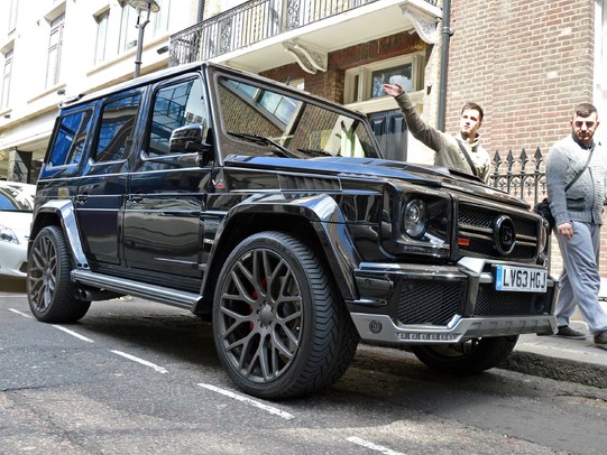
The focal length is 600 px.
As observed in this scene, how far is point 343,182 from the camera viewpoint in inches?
119

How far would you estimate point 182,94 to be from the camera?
13.8 ft

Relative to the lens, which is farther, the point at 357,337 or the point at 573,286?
the point at 573,286

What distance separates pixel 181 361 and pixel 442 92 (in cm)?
726

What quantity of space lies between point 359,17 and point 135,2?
4163 mm

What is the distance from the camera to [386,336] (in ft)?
8.86

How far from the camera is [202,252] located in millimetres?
3668

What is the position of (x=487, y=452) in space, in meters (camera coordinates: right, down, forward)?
(0.80, 0.98, 2.58)

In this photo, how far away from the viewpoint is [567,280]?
4.94 metres

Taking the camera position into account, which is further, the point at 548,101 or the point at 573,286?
the point at 548,101

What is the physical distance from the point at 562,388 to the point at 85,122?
171 inches

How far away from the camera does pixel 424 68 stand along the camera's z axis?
34.3ft

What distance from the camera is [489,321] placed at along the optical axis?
9.60ft

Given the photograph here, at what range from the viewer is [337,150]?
4382mm

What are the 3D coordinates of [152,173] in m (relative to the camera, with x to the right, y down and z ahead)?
(-1.05, -0.38, 4.20)

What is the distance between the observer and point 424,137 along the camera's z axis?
4.45 m

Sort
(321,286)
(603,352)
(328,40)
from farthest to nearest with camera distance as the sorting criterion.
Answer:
(328,40)
(603,352)
(321,286)

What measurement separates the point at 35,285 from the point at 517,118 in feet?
22.6

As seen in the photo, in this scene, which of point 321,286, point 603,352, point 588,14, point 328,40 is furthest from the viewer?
point 328,40

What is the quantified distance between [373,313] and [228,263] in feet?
3.23

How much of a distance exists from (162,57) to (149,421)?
47.8 feet

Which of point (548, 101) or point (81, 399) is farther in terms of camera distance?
point (548, 101)

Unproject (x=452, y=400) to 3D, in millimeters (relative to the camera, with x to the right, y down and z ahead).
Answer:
(873, 1014, 3485)
